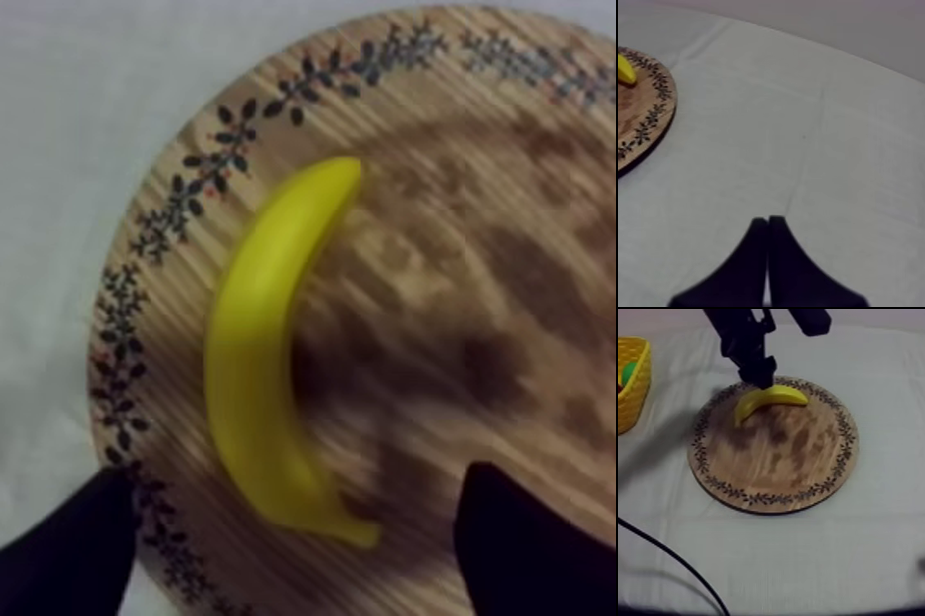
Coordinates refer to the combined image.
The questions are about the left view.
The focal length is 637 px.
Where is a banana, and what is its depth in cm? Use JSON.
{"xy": [264, 353], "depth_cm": 26.9}
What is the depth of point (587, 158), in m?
0.25
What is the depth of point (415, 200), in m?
0.27
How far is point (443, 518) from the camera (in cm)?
26.8
